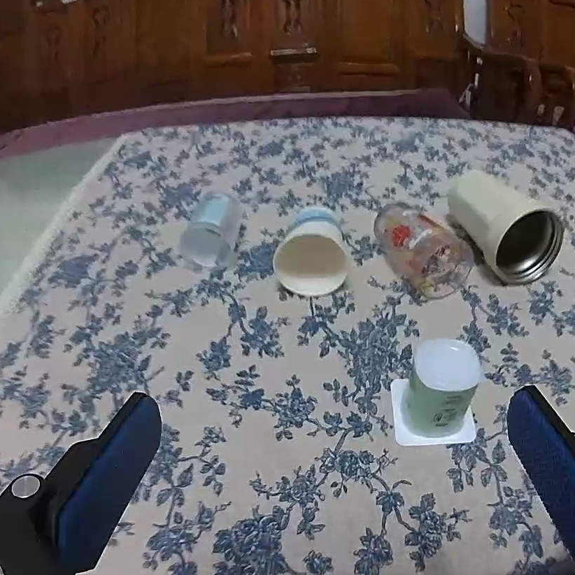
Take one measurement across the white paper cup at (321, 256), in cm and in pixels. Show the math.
True size: about 7.0 cm
Opposite edges: (283, 237), (349, 271)
Size in pixels = sqrt((349 - 283)^2 + (271 - 237)^2) = 74 px
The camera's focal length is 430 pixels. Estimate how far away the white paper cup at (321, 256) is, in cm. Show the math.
Distance = focal length * true size / size in pixels = 430 * 7.0 / 74 = 40.7 cm
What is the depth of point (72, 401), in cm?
31.0
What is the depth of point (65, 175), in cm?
66.4
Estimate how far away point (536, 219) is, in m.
0.437
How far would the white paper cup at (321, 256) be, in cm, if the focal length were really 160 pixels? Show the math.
Distance = focal length * true size / size in pixels = 160 * 7.0 / 74 = 15.1 cm
